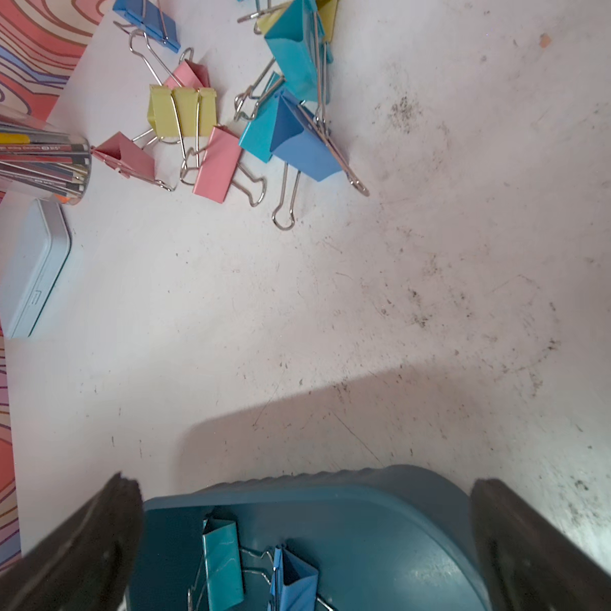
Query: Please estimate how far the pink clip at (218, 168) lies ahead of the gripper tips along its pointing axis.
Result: The fingertips would draw even with the pink clip at (218, 168) after a forward move of 227mm.
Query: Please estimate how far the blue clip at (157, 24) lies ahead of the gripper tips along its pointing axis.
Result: The fingertips would draw even with the blue clip at (157, 24) after a forward move of 333mm.
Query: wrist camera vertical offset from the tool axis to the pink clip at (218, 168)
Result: In the gripper frame, the vertical correction needed to align with the pink clip at (218, 168) is 57mm up.
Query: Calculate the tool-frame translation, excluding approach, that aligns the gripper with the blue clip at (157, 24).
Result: The in-plane displacement from the gripper axis to the blue clip at (157, 24) amounts to 149mm to the left and 165mm up.
